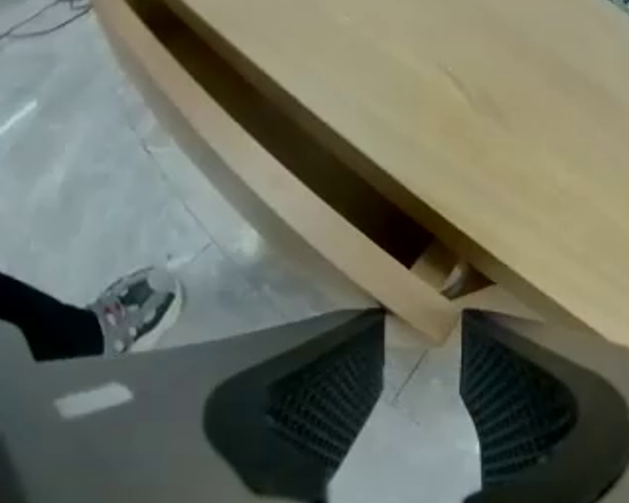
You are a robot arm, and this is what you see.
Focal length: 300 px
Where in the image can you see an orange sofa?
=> This photo doesn't show any orange sofa.
At which pixel can you see the drawer, and how far away, in cm?
=> <253, 176>, 11.9 cm
